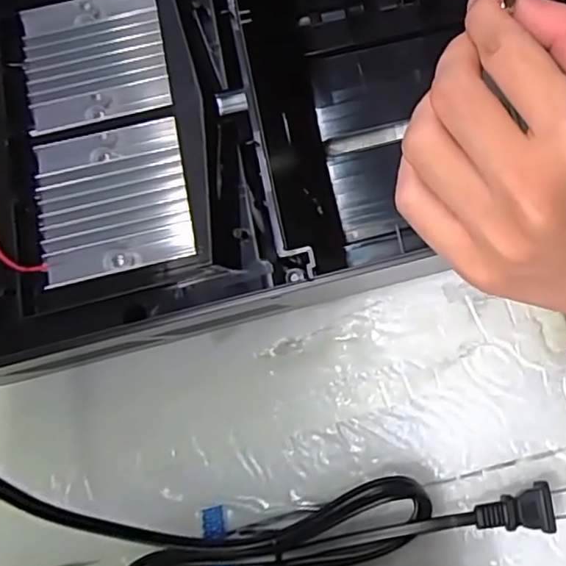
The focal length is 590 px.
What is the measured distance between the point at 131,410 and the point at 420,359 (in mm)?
172

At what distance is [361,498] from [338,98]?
28.5cm

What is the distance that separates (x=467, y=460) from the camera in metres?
0.356

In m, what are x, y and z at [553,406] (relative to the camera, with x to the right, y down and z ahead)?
(0.166, 0.074, 0.345)

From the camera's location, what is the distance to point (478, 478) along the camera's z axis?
354 mm

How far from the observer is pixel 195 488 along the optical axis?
0.392 m

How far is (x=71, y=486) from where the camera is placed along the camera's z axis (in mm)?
410

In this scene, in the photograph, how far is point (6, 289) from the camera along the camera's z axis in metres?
0.317

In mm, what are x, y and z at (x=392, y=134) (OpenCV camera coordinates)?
(74, -100, 375)

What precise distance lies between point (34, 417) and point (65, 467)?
0.034 metres

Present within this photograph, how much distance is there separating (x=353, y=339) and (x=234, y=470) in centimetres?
9.9

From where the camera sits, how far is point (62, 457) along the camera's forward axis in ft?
1.339

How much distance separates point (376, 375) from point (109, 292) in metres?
0.159

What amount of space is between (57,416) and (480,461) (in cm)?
24.7

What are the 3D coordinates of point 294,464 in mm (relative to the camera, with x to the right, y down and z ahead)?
(15, 101, 380)

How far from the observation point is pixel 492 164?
159 millimetres

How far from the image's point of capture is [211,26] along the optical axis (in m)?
0.315

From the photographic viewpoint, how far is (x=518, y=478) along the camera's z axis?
34.7cm
